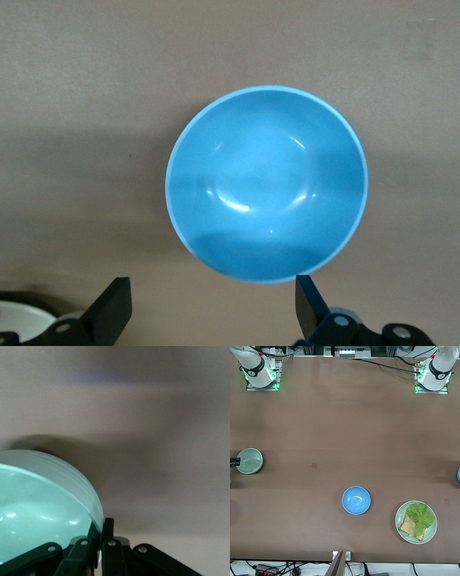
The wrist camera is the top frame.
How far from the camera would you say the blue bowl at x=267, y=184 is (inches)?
roughly 9.3 inches
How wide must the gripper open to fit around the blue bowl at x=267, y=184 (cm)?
roughly 13.5 centimetres
